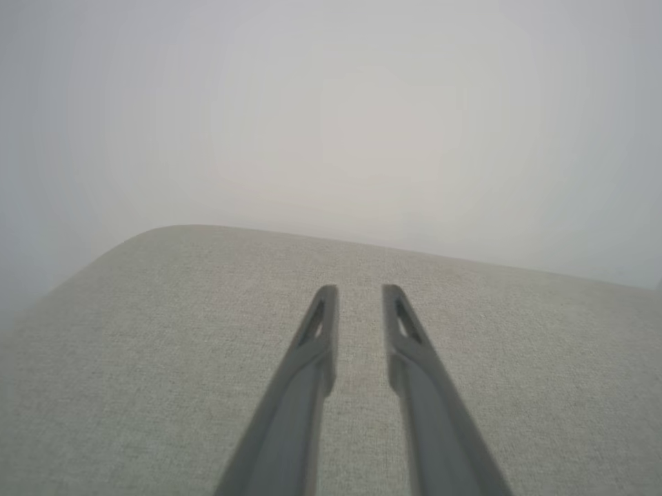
Operator: Please determine how far apart point (387, 255) and point (116, 375) are.
A) 0.153 metres
B) 0.308 metres
Robot: B) 0.308 metres
Operator: Report the depth value at point (256, 295).
A) 0.200 metres
B) 0.362 metres
Robot: B) 0.362 metres
Operator: How far away does point (122, 284) sit from the point where this was shot?
A) 0.375 metres
B) 0.806 metres
Robot: A) 0.375 metres
Operator: Where along the depth axis is point (263, 199), counting from the camera?
A) 0.456 metres
B) 0.651 metres
Robot: B) 0.651 metres
Operator: Determine the additional camera distance of point (387, 255) over point (116, 375).
A) 0.781 metres
B) 0.181 metres
C) 0.376 metres
Robot: B) 0.181 metres
Operator: what depth is point (129, 445) at
A) 0.437 metres
B) 0.220 metres
Robot: B) 0.220 metres
